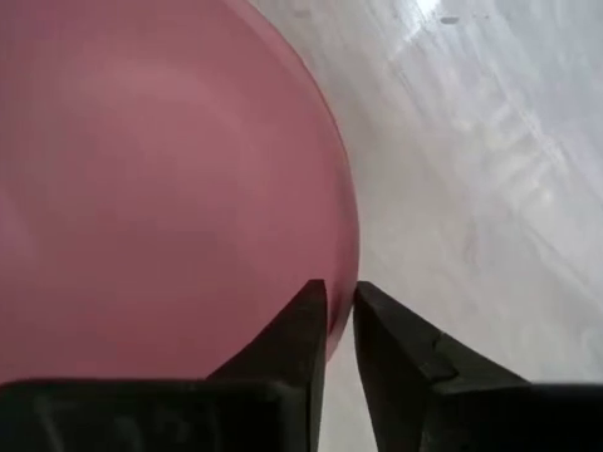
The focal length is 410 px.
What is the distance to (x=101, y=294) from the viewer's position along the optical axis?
14.4 cm

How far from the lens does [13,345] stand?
0.133 meters

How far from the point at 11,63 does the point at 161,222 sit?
66 mm

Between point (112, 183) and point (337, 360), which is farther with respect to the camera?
point (337, 360)

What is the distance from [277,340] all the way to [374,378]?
0.088 feet

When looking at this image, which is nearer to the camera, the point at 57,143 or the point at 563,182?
the point at 57,143

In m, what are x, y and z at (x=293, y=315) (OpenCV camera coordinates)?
(-0.002, 0.018, 0.081)

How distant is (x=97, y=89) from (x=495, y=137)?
15.2cm

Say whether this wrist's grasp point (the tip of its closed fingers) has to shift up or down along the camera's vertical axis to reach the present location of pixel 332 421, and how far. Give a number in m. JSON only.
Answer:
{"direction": "down", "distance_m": 0.086}

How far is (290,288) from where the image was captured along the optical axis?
128 mm

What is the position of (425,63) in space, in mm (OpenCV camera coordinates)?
(50, -66, 165)

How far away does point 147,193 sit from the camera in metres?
0.141

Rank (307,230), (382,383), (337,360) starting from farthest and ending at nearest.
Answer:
1. (337,360)
2. (307,230)
3. (382,383)

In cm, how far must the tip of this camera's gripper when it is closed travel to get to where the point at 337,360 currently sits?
11.0

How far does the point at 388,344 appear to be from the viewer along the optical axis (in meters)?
0.074

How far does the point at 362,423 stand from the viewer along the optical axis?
8.45 inches

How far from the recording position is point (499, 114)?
166 millimetres

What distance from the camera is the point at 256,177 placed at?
132mm

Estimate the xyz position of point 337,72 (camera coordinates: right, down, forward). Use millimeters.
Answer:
(15, -64, 170)

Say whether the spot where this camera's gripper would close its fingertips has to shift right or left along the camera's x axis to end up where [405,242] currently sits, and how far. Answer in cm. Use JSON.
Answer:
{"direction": "right", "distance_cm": 3.7}

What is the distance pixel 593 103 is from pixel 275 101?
0.433 ft

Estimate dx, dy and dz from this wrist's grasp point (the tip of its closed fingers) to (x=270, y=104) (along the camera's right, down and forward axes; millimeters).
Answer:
(-20, -55, 11)

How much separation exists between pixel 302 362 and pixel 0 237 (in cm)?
12.9

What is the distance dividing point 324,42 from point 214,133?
0.069 m

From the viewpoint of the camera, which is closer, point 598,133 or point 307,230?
point 307,230

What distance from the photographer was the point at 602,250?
0.175 meters

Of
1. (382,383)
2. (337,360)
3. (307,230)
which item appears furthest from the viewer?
(337,360)
